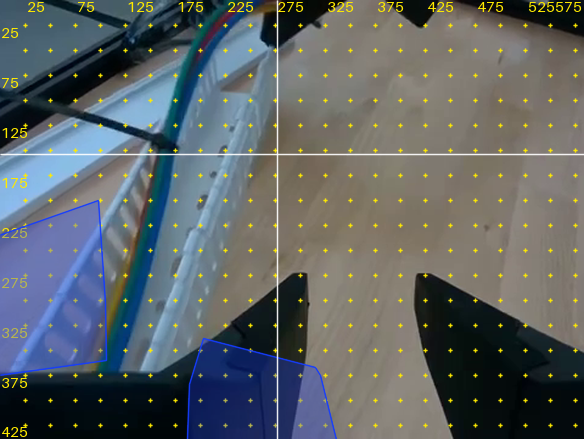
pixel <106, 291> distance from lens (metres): 0.208
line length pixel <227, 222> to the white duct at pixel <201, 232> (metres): 0.040
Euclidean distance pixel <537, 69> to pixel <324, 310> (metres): 0.360
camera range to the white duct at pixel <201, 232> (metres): 0.205
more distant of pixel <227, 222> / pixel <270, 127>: pixel <270, 127>
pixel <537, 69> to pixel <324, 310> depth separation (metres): 0.169
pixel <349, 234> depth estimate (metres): 0.253
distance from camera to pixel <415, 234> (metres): 0.253
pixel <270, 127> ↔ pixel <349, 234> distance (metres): 0.119
